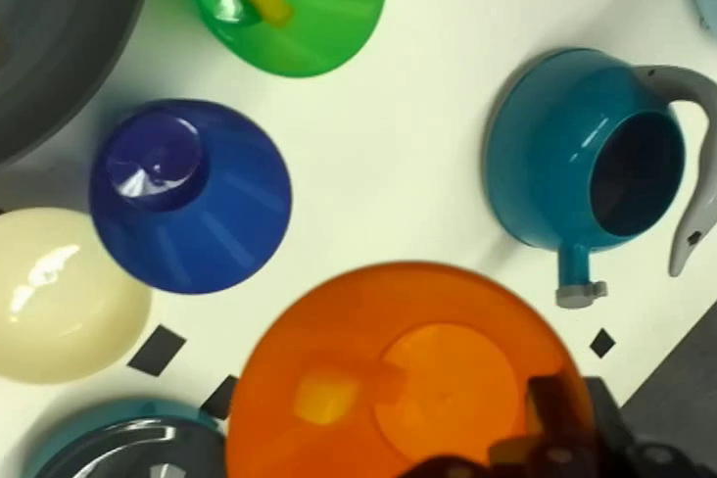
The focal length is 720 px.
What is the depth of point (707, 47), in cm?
51.4
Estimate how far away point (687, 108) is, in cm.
52.1
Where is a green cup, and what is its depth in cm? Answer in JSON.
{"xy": [290, 44], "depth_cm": 28.2}
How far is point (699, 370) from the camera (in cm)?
114.5
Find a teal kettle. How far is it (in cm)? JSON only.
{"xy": [565, 153], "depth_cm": 41.1}
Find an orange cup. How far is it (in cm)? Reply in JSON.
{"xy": [447, 388], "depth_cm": 18.0}
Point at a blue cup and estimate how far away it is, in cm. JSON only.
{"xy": [192, 196], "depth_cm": 28.8}
